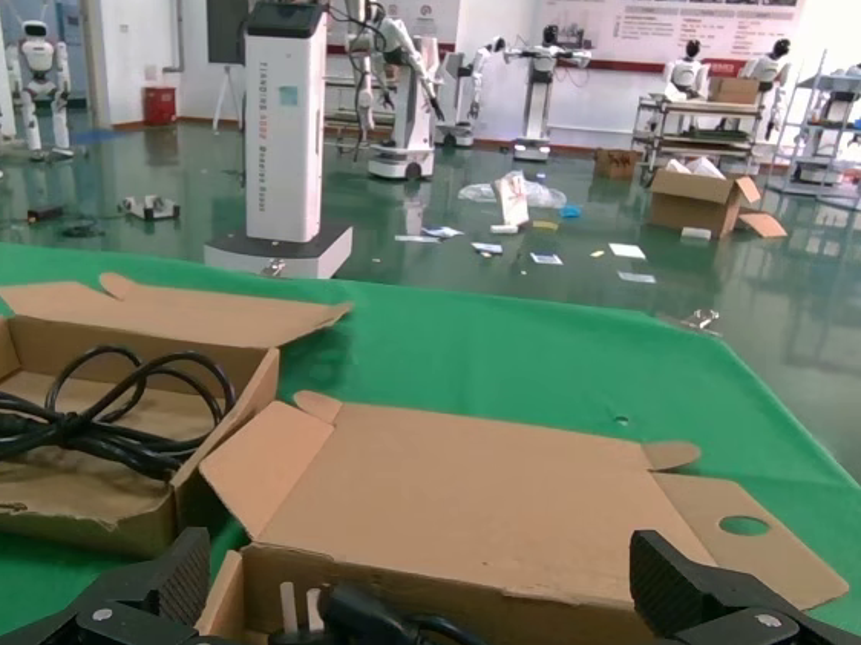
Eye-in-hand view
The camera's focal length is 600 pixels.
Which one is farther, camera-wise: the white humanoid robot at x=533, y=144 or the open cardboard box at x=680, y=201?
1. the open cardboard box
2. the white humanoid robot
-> 2. the white humanoid robot
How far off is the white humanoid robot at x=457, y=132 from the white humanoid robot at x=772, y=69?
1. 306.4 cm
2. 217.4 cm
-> 1. 306.4 cm
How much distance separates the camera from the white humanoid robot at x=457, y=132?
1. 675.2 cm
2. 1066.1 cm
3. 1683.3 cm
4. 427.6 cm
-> 1. 675.2 cm
